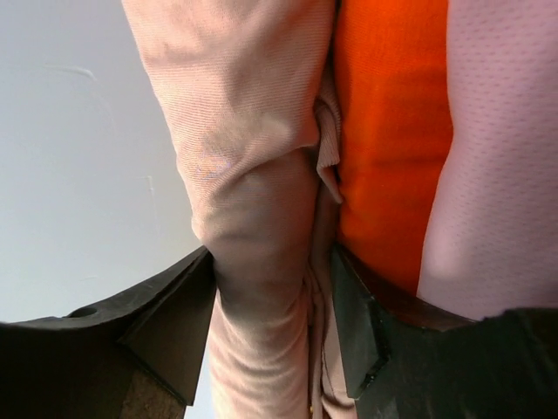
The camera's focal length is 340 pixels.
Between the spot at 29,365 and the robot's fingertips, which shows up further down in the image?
In the image, the spot at 29,365 appears further down.

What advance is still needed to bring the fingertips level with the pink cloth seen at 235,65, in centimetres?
Estimated 0.9 cm.

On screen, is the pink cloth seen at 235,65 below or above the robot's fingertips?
The pink cloth seen at 235,65 appears above the robot's fingertips in the picture.

